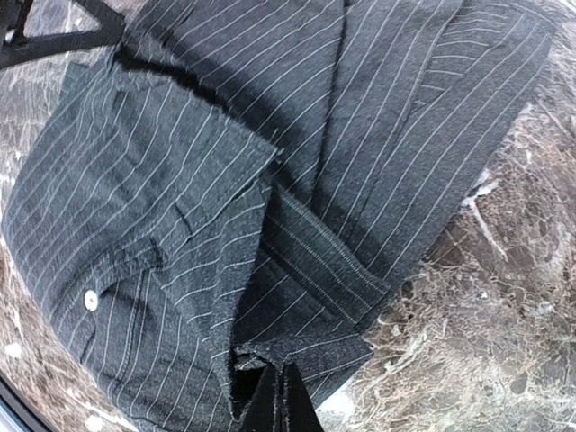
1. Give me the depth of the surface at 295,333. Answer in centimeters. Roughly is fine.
14 centimeters
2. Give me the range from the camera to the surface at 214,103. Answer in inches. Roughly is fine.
6 inches
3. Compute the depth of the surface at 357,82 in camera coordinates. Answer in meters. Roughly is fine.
0.16 meters
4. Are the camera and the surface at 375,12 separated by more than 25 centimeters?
no
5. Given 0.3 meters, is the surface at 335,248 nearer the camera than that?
yes
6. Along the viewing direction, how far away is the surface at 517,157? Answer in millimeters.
156 millimeters
